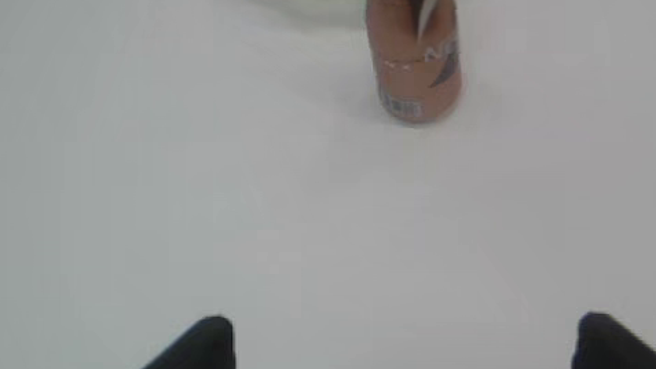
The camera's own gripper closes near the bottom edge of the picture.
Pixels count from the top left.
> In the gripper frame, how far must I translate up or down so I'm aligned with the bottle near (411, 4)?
up by 30 millimetres
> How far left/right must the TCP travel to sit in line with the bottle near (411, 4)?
right by 8 millimetres
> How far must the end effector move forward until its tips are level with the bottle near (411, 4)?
302 millimetres
